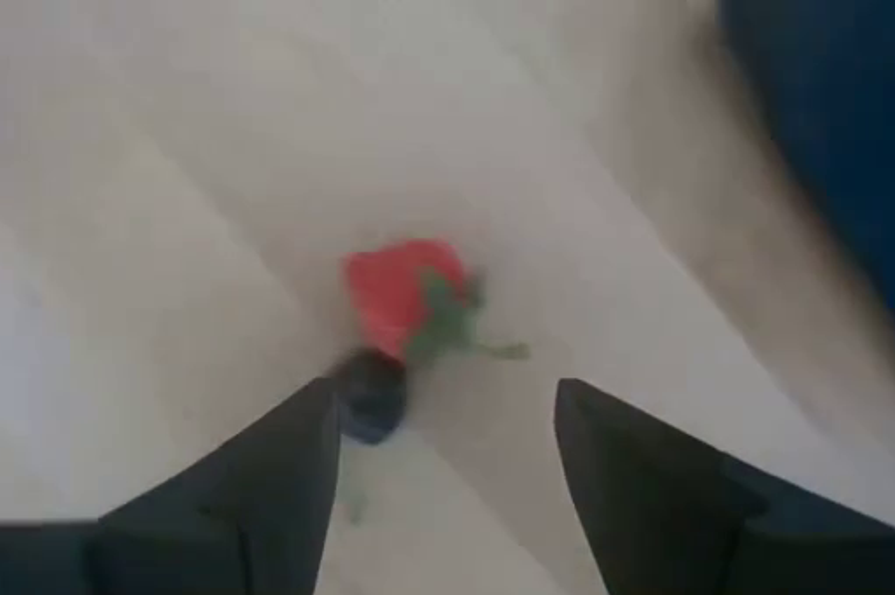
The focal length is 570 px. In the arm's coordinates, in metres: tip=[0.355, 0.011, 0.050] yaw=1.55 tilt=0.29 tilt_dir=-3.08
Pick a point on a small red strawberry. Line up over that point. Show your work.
Small red strawberry: at (407, 294)
Going straight down, the gripper lands at: (444, 363)
Error right in the image ≈ -0.010 m
Error up in the image ≈ 0.022 m
Image right, in the arm's axes = (cos(yaw), sin(yaw)) = (cos(1.55), sin(1.55)) = (0.021, 1.000)
Image up, in the arm's axes = (-sin(yaw), cos(yaw)) = (-1.000, 0.021)
Move = error right × image right + error up × image up = -0.010 × (0.021, 1.000) + 0.022 × (-1.000, 0.021) = (-0.022, -0.010) m
New position = tip + move = (0.355, 0.011) + (-0.022, -0.010) = (0.333, 0.001) m
Distance to move = √((-0.022)² + (-0.010)²) = 0.024 m
Lined up already (within 0.02 m)? 0.024 ≥ 0.02, so no
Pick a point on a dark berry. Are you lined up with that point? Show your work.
Dark berry: at (370, 396)
Going straight down, the gripper lands at: (444, 363)
Error right in the image ≈ -0.020 m
Error up in the image ≈ -0.005 m
Image right, in the arm's axes = (cos(yaw), sin(yaw)) = (cos(1.55), sin(1.55)) = (0.021, 1.000)
Image up, in the arm's axes = (-sin(yaw), cos(yaw)) = (-1.000, 0.021)
Move = error right × image right + error up × image up = -0.020 × (0.021, 1.000) + (-0.005) × (-1.000, 0.021) = (0.005, -0.020) m
New position = tip + move = (0.355, 0.011) + (0.005, -0.020) = (0.360, -0.009) m
Distance to move = √(0.005² + (-0.020)²) = 0.021 m
Lined up (within 0.02 m)? 0.021 ≥ 0.02, so no
